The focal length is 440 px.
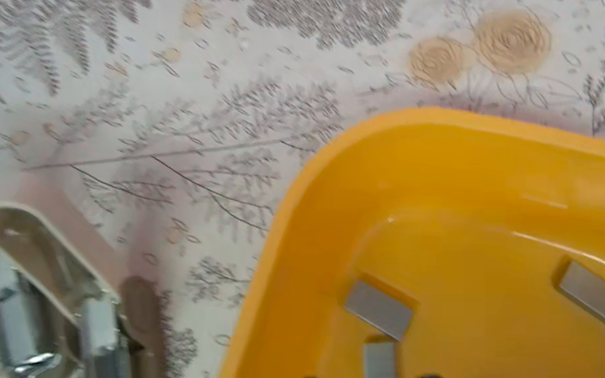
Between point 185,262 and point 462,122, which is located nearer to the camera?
point 462,122

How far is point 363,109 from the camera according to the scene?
0.728 feet

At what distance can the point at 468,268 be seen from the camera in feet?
0.61

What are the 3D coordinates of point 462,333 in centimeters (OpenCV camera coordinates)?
(6.6, 5.5, 17.9)

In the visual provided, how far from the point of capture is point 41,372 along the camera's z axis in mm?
208

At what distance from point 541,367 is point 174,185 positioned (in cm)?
18.2

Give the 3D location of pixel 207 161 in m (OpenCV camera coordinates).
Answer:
(-0.046, -0.014, 0.233)

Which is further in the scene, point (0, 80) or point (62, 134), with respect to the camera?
point (0, 80)

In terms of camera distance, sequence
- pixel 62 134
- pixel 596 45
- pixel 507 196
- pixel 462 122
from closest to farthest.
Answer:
pixel 462 122 < pixel 507 196 < pixel 596 45 < pixel 62 134

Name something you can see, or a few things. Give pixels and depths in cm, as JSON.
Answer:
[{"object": "staples", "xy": [379, 311], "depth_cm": 18.6}, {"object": "yellow tray", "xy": [499, 123], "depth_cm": 13.6}]

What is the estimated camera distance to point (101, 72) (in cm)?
26.6

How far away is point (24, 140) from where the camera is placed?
262 mm

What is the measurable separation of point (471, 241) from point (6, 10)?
0.30 metres

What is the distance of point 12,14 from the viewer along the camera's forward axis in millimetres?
295

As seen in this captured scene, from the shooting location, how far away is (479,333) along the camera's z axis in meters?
0.18

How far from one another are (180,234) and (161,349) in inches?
1.87

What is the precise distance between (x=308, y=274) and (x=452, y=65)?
127 millimetres

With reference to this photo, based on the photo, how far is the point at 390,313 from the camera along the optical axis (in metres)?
0.18
